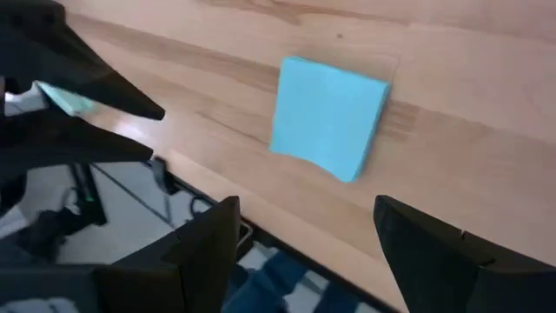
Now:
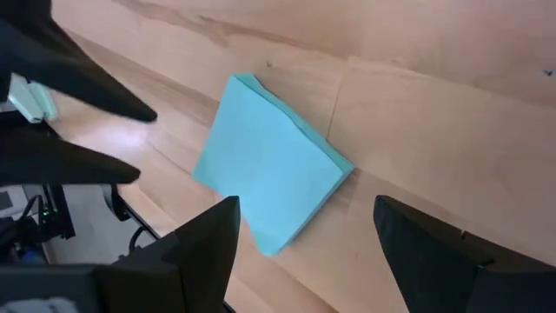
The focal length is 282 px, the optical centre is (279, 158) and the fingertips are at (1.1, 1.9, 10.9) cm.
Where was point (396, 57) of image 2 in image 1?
[453, 20]
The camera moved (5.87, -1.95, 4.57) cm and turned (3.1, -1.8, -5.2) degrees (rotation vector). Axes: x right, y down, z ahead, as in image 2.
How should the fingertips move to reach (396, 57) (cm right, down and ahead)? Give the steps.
Match in image 1: (453, 20)
Lens distortion: small
With the camera's turn undone = (453, 20) rotated by (-3.1, 1.8, 5.2) degrees = (472, 52)
Disparity in x = 472 - 396 = 76 px
Pixels from centre = 472 - 279 = 193 px
Depth = (focal length * move right - pixels from centre * move ahead) / disparity = (282 * 5.87 - 193 * 4.57) / 76 = (1655.34 - 882.01) / 76 = 773.33 / 76 = 10.2 cm
Right of the camera = (x - centre x) * depth / focal length = (396 - 279) * 10.2 / 282 = 4.2 cm
Down from the camera = (y - centre y) * depth / focal length = (57 - 158) * 10.2 / 282 = -3.7 cm
Offset = (right, down, depth) - fingertips = (4.2, -3.7, 10.2) - (1.1, 1.9, 10.9) = (3.1, -5.6, -0.7) cm
Would closing now pinch that exact spot? no
